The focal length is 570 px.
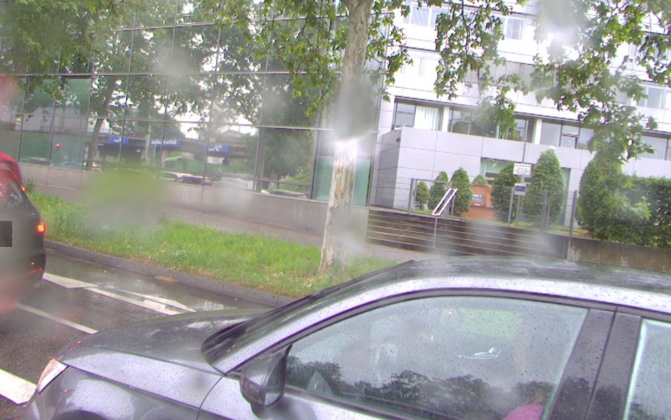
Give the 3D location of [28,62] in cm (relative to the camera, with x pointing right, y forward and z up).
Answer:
(-923, 1668, 425)

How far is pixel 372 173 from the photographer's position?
19503 mm

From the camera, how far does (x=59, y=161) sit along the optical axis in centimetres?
2734

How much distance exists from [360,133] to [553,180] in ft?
41.8

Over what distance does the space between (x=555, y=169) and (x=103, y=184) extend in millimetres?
19047

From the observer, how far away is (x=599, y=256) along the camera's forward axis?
53.2 feet

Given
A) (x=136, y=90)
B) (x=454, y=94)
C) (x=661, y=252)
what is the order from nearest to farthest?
(x=454, y=94)
(x=661, y=252)
(x=136, y=90)

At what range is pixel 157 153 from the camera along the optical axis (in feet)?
79.9

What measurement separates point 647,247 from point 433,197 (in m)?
17.6

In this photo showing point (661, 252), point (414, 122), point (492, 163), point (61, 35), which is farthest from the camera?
point (414, 122)

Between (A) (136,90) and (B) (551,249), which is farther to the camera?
(A) (136,90)

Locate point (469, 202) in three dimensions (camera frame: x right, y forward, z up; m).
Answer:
(6.71, 29.31, 0.39)

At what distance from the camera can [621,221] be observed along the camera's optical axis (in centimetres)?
1617

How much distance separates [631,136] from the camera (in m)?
8.83

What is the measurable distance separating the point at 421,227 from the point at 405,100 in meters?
26.5

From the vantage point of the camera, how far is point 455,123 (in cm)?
5014

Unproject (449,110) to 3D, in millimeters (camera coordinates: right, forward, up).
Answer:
(8760, 44906, 7381)

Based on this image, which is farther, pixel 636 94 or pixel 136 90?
pixel 136 90

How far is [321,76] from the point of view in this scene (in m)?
12.3

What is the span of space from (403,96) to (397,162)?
7.86m

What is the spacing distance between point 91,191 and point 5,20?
11.5m

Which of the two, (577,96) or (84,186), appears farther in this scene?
(84,186)

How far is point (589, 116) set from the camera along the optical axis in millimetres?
9462
